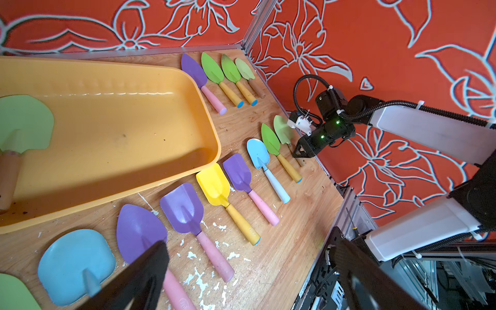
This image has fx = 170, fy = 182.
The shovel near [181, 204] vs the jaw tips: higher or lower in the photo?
higher
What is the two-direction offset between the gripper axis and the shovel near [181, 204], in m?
left 0.141; down 0.167
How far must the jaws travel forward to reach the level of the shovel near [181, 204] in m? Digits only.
0.207
